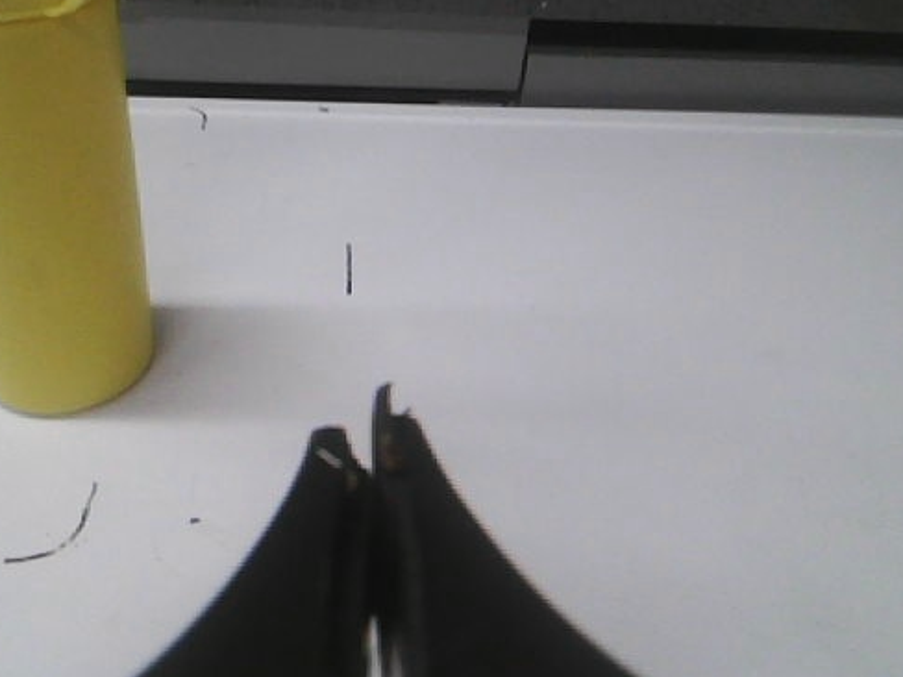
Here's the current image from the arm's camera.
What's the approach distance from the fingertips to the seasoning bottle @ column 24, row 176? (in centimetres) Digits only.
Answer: 15.7
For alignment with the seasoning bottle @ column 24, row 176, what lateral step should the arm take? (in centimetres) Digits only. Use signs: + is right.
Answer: -9.9
